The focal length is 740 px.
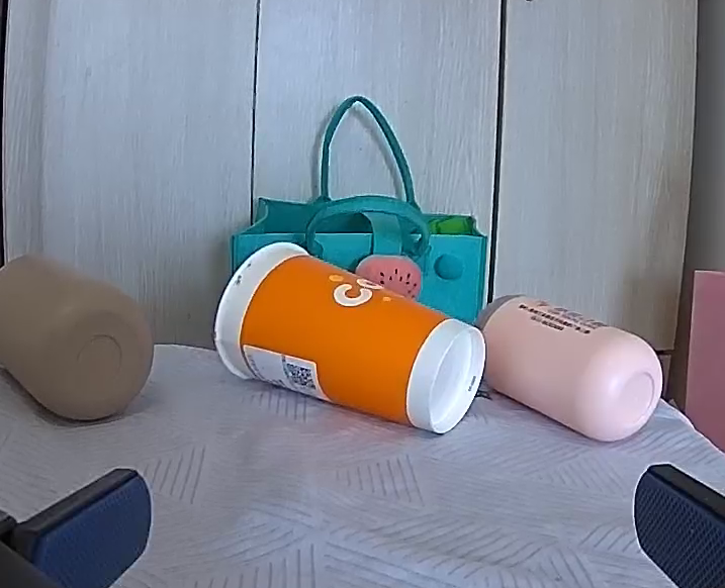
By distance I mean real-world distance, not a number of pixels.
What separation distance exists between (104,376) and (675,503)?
0.308 metres

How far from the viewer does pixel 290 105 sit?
0.985 metres

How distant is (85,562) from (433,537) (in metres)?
0.194

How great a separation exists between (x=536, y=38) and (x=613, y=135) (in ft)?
0.626

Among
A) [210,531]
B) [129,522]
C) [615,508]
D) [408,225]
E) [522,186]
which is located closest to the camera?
[129,522]

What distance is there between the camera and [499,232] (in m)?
1.077

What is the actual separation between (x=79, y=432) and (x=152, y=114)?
2.251ft

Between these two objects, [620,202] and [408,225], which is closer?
[408,225]

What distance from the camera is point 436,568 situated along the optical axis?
0.257 m

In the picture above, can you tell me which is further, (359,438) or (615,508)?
(359,438)

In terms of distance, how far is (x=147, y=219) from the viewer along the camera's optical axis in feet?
3.210

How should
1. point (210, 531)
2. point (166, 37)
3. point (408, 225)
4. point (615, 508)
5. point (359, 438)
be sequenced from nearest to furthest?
point (210, 531) < point (615, 508) < point (359, 438) < point (408, 225) < point (166, 37)

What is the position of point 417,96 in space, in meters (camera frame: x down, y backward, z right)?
(-0.273, -1.013, 0.074)

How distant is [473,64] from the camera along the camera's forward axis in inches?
40.12

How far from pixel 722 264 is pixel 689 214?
12.5cm

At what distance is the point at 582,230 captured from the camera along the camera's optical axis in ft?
3.622

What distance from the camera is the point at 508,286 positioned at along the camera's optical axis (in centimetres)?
109.7

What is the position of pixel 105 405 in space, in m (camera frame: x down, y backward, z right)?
(0.056, -0.365, -0.131)

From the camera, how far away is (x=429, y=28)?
39.24 inches

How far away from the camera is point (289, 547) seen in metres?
0.266

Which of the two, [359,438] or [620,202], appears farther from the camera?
[620,202]

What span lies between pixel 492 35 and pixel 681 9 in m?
0.336

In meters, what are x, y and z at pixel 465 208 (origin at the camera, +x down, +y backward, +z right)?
(-0.121, -1.058, 0.146)
